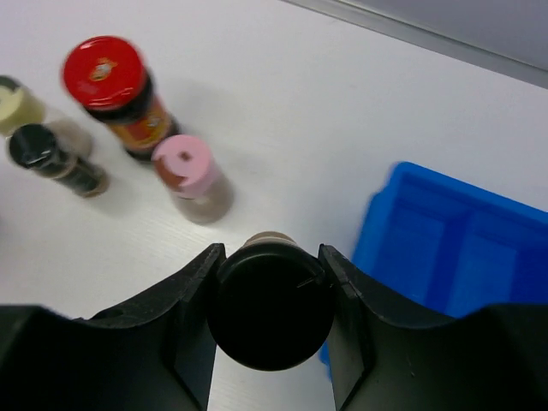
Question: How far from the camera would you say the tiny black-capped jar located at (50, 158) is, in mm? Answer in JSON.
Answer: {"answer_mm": 283}

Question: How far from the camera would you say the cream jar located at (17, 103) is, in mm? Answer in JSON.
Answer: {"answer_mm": 288}

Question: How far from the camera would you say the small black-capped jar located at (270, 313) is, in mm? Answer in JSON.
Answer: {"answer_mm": 101}

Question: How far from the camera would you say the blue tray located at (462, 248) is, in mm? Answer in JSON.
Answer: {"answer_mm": 336}

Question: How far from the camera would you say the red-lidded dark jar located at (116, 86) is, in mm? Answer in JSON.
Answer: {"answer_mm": 264}

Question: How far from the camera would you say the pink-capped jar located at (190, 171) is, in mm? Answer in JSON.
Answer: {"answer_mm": 274}

